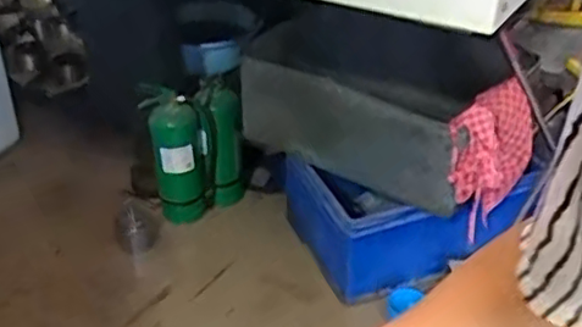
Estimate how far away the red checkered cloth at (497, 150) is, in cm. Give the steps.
Opposite edges: (513, 76), (469, 245)
Physical span ≈ 35.4 cm
Span in pixels = √((513 − 469)² + (245 − 76)²) = 175 px
Focal length ≈ 730 px
Distance = focal length × physical span ÷ span in pixels = 730 × 35.4 ÷ 175 = 147.7 cm
